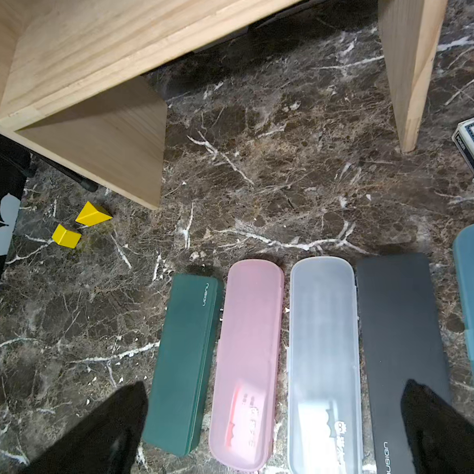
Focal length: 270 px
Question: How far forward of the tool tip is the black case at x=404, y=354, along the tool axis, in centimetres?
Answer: It's 12 cm.

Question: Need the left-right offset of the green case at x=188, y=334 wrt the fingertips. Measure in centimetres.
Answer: 11 cm left, approximately.

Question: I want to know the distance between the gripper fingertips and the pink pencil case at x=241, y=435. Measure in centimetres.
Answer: About 25 cm straight-line.

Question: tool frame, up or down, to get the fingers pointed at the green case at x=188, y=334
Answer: It's down in the gripper's frame.

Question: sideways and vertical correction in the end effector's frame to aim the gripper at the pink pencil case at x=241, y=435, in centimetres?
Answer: You'd move 3 cm left and 22 cm down.

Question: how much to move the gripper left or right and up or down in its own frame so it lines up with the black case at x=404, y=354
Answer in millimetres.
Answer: Move 126 mm right and 113 mm down.

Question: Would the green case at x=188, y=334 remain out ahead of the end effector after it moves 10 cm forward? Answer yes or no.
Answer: Yes.

